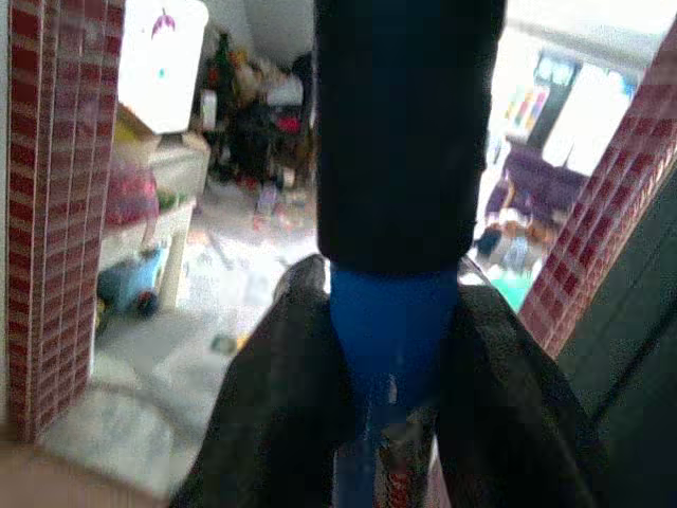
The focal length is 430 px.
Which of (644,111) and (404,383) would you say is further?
(644,111)

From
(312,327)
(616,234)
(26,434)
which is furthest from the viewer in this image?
(26,434)

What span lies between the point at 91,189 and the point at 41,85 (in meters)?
0.24

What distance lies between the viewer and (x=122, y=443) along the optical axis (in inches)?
38.97

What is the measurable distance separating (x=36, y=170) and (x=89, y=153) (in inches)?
4.75

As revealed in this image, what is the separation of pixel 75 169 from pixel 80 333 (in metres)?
0.40

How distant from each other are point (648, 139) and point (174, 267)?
1291 mm

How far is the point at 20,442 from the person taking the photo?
92.6 centimetres

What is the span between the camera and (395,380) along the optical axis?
0.228 feet

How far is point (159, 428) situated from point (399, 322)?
46.03 inches

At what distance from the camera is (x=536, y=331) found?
72.5cm

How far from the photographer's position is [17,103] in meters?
0.65

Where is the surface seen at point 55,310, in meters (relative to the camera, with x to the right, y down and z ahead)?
(-0.562, 0.123, 0.855)

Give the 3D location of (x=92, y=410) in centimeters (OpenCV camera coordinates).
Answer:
(-59.6, 38.9, 104.3)

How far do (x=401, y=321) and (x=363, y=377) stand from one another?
12mm

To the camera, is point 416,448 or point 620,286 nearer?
point 416,448

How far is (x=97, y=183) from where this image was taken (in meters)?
0.85

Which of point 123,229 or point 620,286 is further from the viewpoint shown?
point 123,229

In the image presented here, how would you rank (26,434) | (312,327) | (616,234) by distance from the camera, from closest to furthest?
(312,327) < (616,234) < (26,434)

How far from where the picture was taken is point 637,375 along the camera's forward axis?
64.9 cm

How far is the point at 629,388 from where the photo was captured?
2.158 ft

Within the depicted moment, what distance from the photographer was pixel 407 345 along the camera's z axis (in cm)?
6.7

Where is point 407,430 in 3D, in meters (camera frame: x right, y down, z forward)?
(0.012, 0.031, 0.074)
